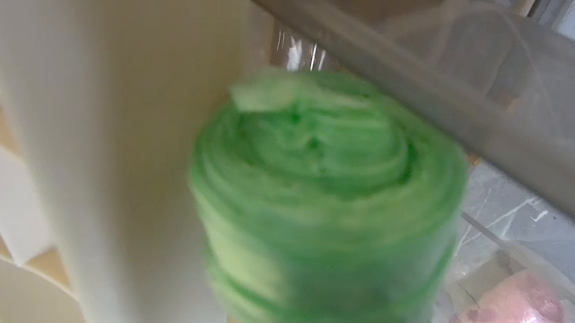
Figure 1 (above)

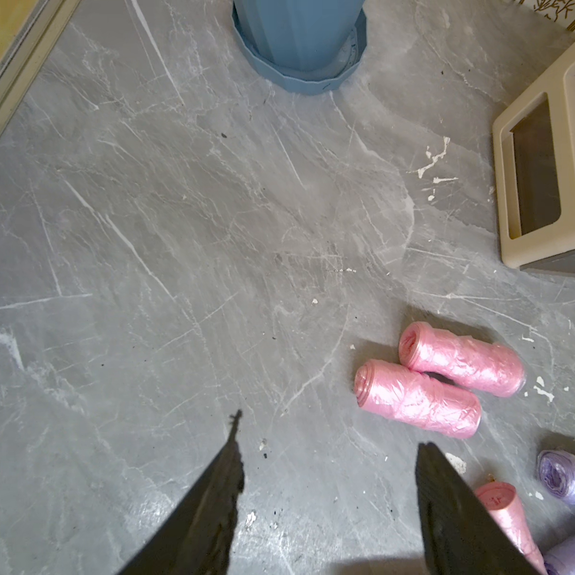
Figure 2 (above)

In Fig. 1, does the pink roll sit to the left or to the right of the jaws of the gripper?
Right

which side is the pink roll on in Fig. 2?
Right

